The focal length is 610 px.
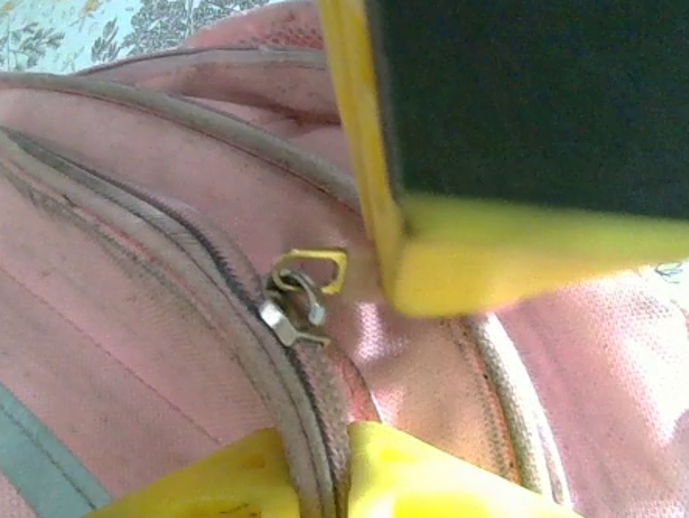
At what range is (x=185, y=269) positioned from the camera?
0.09 meters

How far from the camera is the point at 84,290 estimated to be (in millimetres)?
116

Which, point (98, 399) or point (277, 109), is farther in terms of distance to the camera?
point (277, 109)

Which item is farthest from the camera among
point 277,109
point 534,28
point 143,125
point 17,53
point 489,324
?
point 17,53

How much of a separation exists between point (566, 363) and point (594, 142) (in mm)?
70

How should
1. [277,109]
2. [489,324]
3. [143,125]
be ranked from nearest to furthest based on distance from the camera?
[489,324] < [143,125] < [277,109]

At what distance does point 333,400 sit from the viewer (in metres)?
0.08

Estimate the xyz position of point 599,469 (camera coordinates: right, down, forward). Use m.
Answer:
(0.044, 0.036, 0.107)

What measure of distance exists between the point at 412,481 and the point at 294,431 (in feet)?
0.05

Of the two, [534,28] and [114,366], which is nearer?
[534,28]

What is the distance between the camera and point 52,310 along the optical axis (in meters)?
0.12

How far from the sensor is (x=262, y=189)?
0.12 m

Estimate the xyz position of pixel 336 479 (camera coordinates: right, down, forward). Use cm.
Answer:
(-0.1, 2.8, 7.7)

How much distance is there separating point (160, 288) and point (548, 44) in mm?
79

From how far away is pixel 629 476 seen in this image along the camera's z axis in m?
0.11

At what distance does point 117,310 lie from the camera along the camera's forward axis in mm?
111

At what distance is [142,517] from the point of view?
0.219ft

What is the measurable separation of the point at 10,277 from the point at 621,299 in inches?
4.91

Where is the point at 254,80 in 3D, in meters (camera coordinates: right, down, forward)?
(-0.025, -0.050, 0.167)

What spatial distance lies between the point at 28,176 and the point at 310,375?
0.278 feet

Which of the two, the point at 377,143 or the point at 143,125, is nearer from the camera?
the point at 377,143

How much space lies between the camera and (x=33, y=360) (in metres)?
0.12
